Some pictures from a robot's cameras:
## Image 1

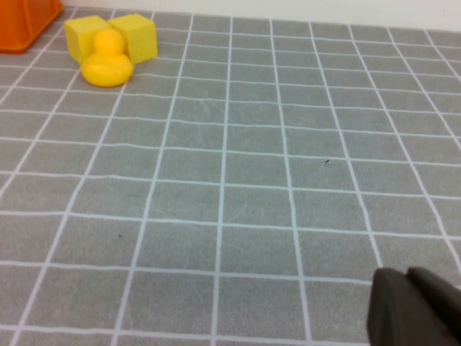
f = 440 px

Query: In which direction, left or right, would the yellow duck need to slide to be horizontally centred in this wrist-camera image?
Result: Right
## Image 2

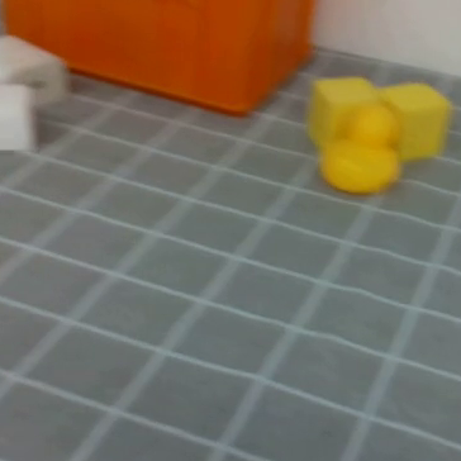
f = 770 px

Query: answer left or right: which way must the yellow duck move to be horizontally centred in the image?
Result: Left
